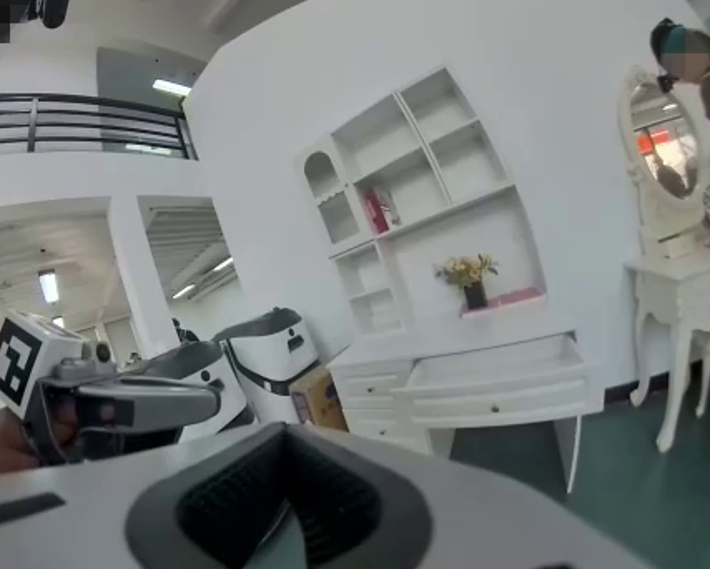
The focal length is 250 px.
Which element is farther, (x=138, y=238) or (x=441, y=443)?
(x=138, y=238)

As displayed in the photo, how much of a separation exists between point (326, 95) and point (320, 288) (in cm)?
135.0

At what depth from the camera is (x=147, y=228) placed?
2.184m

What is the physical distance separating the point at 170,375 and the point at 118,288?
428.3cm

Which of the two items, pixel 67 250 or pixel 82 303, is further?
pixel 82 303

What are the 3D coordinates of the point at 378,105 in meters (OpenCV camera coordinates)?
(0.157, -0.928, 1.203)

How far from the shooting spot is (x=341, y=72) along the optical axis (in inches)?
56.14

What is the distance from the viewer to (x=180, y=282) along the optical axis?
4.974 metres

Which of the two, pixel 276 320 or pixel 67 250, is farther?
pixel 67 250

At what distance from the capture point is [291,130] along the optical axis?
1.667 m

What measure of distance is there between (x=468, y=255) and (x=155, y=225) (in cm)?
301.0

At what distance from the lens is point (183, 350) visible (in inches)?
37.89

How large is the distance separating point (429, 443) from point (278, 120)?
2237 millimetres

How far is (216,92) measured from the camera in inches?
74.25

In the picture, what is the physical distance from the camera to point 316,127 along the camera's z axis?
1.584m

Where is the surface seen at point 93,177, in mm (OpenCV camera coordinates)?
(-1889, -885, 1192)

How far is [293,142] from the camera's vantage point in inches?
66.14

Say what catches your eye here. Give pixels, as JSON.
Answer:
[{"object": "drawer", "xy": [504, 376]}]
